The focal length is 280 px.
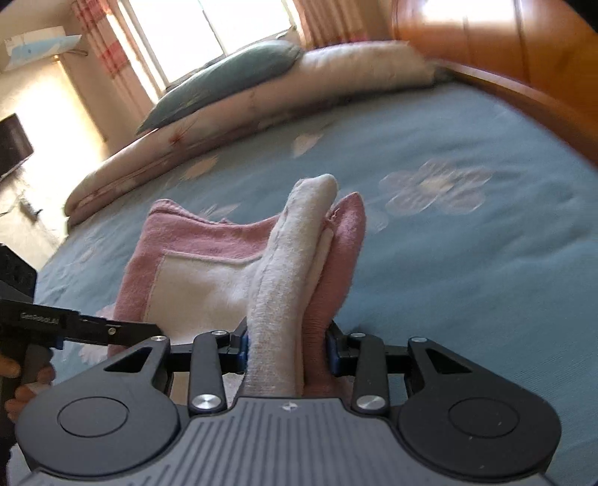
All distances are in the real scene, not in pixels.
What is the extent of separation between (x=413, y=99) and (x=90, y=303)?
95.4cm

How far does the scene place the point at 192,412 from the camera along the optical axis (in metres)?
0.054

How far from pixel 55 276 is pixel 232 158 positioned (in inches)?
31.72

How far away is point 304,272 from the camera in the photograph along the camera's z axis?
0.117 m

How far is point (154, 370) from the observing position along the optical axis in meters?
0.065

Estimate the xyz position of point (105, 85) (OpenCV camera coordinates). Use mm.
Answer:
(-1826, -1676, 1905)

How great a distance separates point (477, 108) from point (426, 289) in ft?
1.710

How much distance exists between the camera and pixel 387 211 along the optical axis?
1.119 feet

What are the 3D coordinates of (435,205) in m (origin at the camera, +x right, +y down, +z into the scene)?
(0.183, -0.061, 0.310)

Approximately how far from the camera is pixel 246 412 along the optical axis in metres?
0.053

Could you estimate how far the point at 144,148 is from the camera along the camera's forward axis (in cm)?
97.3

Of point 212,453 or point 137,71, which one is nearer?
point 212,453

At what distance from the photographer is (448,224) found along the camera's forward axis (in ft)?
0.916

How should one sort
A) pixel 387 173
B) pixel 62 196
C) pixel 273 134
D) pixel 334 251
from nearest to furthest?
pixel 334 251 → pixel 387 173 → pixel 273 134 → pixel 62 196

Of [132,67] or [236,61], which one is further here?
[132,67]

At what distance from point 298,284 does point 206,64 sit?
273.1cm

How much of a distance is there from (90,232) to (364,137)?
41.87 inches

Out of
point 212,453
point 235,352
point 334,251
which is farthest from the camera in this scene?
point 334,251

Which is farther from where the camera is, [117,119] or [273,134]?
[117,119]

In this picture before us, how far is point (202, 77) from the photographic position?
2.830 feet

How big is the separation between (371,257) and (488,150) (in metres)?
0.294

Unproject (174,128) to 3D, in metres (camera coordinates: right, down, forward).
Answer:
(-0.438, -0.478, 0.911)

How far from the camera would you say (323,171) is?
1.604ft
